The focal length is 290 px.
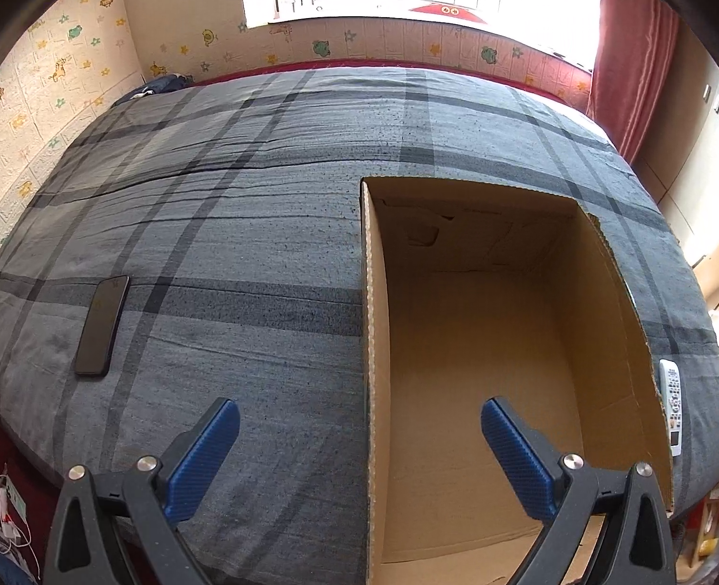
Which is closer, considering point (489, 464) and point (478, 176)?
point (489, 464)

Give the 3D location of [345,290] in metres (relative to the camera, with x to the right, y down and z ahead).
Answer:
(-0.014, -0.002, 0.304)

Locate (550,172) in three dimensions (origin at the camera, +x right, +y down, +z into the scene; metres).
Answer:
(0.369, -0.241, 0.446)

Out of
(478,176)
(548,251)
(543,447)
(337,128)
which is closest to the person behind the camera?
(543,447)

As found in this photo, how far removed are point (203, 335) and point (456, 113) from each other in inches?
26.03

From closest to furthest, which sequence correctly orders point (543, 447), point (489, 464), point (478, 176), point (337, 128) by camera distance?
point (543, 447) < point (489, 464) < point (478, 176) < point (337, 128)

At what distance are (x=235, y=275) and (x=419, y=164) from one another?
0.322 metres

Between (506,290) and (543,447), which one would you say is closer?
(543,447)

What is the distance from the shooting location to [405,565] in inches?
6.07

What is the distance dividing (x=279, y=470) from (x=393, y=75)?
2.970 feet

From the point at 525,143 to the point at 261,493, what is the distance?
73.0cm

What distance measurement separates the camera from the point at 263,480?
196 millimetres

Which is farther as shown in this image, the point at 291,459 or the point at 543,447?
the point at 291,459

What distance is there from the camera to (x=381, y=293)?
0.198 meters

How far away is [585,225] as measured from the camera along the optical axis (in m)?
0.214

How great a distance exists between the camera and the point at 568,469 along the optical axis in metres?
0.059

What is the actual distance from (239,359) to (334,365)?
93 millimetres

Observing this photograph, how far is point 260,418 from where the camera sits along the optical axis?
22.9cm

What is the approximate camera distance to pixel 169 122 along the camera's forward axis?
630 millimetres

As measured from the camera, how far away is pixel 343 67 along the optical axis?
0.721m

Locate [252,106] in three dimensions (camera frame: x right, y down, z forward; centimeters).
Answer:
(-26.6, -47.8, 60.0)

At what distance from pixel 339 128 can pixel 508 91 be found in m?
0.596

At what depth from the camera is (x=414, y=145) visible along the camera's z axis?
464 mm
